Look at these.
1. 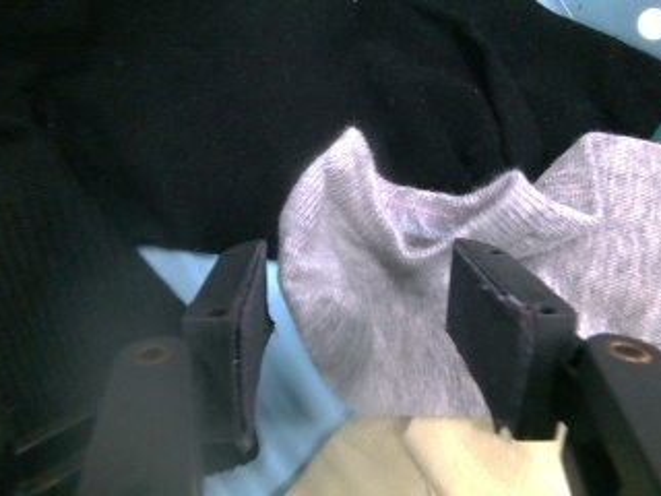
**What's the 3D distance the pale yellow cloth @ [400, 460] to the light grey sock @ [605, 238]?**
8.8cm

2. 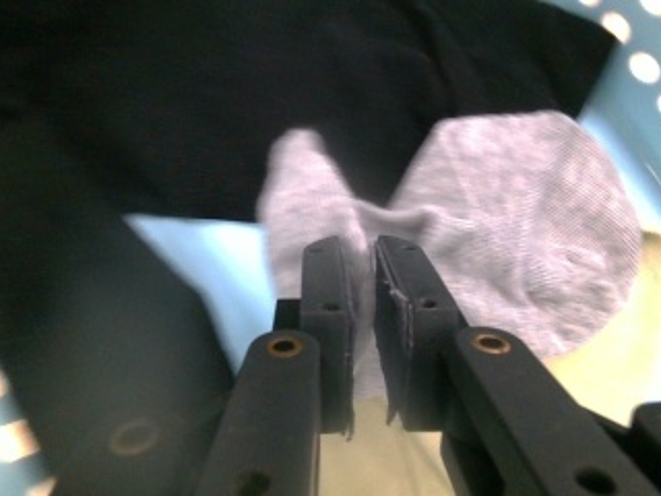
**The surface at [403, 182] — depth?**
12.6cm

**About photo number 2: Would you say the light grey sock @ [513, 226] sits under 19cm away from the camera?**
Yes

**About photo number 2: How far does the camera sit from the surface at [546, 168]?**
13.1cm

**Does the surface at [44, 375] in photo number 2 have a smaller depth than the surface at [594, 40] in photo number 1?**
Yes

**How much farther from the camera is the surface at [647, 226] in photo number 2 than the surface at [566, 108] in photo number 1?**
2.4cm

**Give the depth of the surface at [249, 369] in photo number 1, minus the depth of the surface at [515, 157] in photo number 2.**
-4.6cm

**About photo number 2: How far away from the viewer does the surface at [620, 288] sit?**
13.2cm

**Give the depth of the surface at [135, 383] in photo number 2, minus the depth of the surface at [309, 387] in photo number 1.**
-3.7cm

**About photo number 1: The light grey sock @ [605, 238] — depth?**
11.4cm

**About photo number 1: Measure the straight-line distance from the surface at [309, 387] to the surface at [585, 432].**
8.9cm

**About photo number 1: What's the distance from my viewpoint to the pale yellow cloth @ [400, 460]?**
14.0cm

